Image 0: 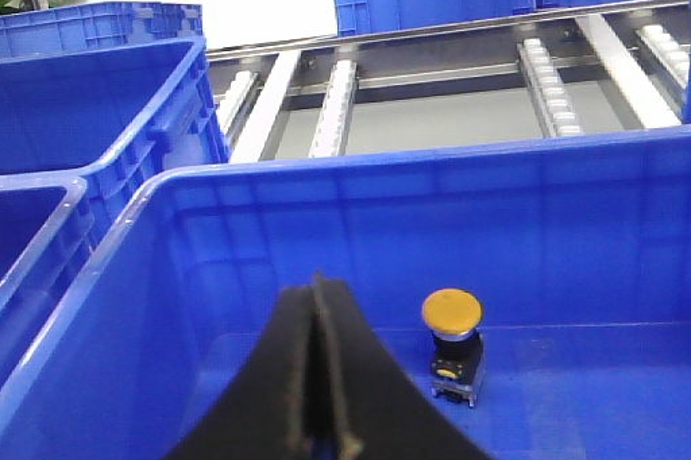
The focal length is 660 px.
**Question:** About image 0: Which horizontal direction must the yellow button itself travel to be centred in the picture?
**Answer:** left

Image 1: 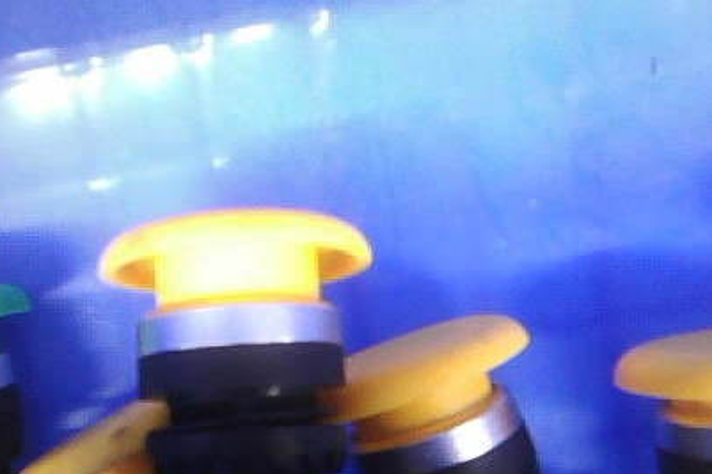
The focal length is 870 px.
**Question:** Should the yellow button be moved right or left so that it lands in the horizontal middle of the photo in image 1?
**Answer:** right

